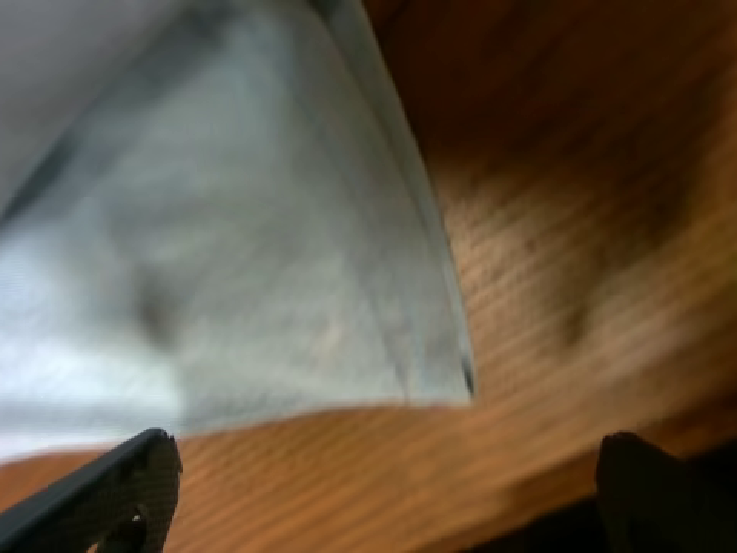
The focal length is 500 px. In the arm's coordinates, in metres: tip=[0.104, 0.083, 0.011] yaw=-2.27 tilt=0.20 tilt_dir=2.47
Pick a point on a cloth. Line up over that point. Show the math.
Cloth: pixel (204, 289)
Spot straight below the gripper: (386, 368)
Gap right in the picture ≈ -0.037 m
Gap up in the picture ≈ 0.021 m
Picture right, in the arm's axes = (cos(yaw), sin(yaw)) = (cos(-2.27), sin(-2.27)) = (-0.644, -0.765)
Picture up, in the arm's axes = (-sin(yaw), cos(yaw)) = (0.765, -0.644)
Move = gap right × picture right + gap up × picture up = -0.037 × (-0.644, -0.765) + 0.021 × (0.765, -0.644) = (0.040, 0.015) m
Target = tip + move = (0.104, 0.083) + (0.040, 0.015) = (0.144, 0.098) m
Distance to move = √(0.040² + 0.015²) = 0.043 m
Already lined up (within 0.02 m)? 0.043 ≥ 0.02, so no
